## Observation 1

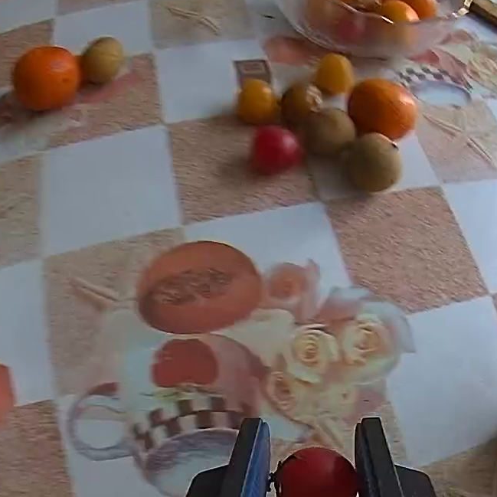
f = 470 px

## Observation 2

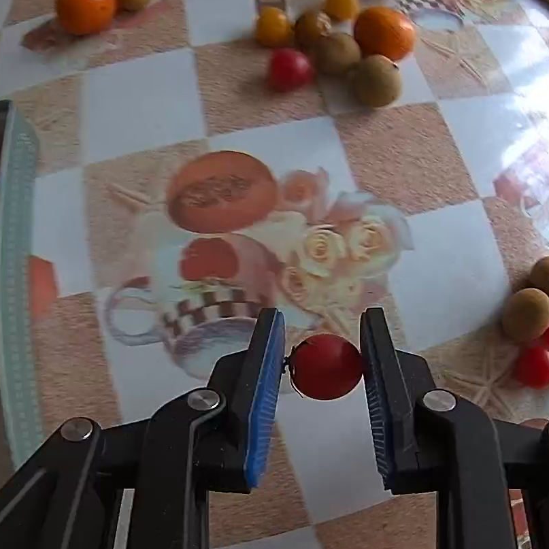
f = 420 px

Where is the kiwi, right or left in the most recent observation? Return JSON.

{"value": "right"}

